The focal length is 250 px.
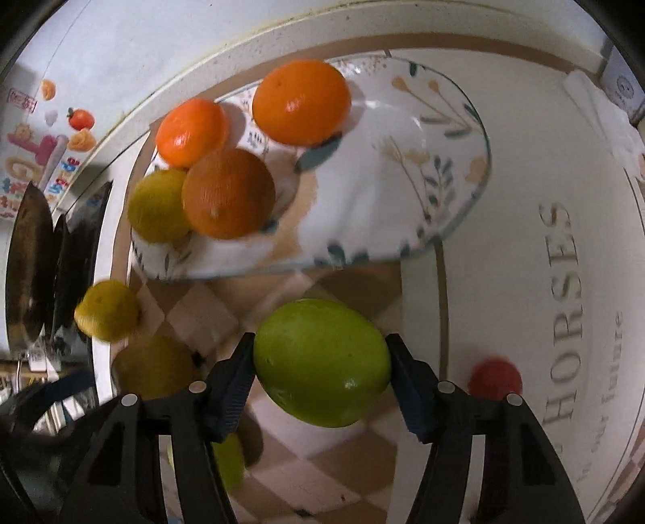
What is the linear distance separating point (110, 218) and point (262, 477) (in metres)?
0.37

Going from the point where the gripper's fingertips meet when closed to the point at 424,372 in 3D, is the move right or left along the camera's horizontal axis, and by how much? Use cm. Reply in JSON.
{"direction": "right", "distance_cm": 3.6}

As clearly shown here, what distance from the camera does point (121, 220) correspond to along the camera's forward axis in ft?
0.78

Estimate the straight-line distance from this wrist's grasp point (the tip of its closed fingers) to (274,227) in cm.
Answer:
7.4

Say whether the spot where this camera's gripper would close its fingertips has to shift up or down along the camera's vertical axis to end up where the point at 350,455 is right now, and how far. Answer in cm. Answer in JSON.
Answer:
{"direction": "down", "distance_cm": 7.3}

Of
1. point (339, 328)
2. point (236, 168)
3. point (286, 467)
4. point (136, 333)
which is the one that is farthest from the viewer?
point (136, 333)

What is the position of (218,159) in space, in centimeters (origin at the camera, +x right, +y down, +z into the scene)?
(-5.2, -5.8, 11.0)

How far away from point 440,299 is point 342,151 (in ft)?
0.35

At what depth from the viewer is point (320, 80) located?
0.347 feet

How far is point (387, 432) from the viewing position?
0.383ft

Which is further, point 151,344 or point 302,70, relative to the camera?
point 151,344

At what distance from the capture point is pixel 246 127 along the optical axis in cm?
17.4

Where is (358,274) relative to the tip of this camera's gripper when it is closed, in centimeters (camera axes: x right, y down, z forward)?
(2.0, -3.6, 0.7)

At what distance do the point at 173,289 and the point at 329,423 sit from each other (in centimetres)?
16.6

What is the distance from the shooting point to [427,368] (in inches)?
3.22

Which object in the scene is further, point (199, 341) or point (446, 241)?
point (199, 341)

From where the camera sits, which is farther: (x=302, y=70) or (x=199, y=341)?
(x=199, y=341)

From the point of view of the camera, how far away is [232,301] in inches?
6.30

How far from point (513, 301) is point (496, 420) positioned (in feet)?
0.26

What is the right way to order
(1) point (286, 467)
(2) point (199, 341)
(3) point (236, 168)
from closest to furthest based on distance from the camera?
(3) point (236, 168)
(1) point (286, 467)
(2) point (199, 341)

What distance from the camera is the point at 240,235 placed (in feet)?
0.42

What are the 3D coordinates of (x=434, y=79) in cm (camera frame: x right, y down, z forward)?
(7.3, -12.5, 11.1)

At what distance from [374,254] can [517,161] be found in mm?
125

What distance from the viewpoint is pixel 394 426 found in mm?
116

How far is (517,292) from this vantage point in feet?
0.35

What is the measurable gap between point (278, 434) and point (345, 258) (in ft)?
0.40

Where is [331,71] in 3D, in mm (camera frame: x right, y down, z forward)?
(6, -115, 107)
